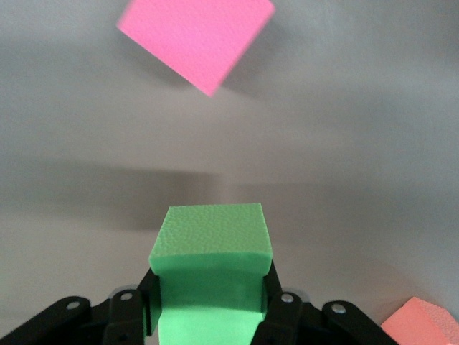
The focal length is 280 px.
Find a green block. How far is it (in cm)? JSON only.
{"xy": [211, 256], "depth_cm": 13.1}
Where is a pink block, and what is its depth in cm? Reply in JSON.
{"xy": [199, 37], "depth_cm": 14.7}
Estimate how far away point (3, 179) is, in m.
0.24
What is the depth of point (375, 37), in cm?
20.9
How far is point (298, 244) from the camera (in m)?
0.29
